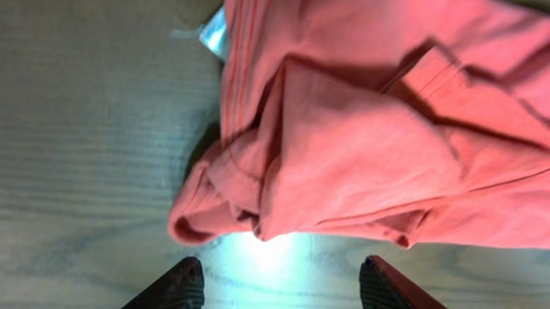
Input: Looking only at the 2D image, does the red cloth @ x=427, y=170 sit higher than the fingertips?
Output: yes
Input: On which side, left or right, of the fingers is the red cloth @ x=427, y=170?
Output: right
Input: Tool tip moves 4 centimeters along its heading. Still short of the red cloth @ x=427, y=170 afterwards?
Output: yes
